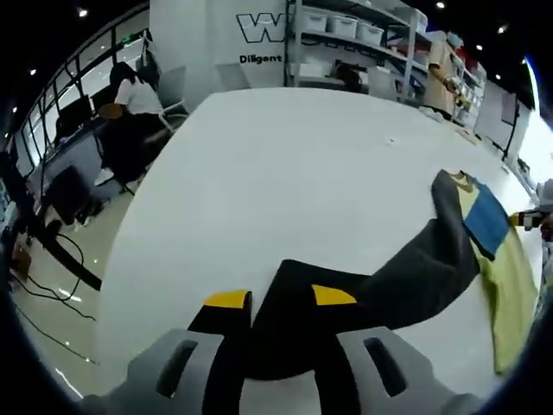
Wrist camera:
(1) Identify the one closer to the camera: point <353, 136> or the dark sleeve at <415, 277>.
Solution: the dark sleeve at <415, 277>
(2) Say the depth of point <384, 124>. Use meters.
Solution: 0.424 meters
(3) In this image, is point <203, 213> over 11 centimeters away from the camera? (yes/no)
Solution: yes
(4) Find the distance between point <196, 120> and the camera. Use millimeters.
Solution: 409 millimeters
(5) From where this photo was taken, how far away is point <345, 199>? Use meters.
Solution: 0.204 meters
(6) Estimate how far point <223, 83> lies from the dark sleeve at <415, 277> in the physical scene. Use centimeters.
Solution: 174.0 centimeters
